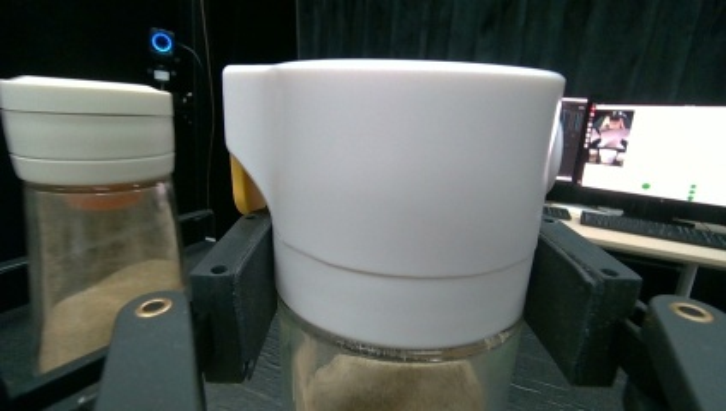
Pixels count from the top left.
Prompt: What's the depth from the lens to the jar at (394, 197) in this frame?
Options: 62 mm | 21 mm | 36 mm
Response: 62 mm

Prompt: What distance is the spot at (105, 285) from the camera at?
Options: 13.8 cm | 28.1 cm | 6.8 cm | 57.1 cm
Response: 13.8 cm

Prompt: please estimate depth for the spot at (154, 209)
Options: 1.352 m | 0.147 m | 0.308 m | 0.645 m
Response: 0.147 m

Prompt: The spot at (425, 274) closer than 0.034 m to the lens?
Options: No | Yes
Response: No

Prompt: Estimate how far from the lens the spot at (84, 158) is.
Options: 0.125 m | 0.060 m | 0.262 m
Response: 0.125 m

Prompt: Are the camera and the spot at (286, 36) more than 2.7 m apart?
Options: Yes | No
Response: No

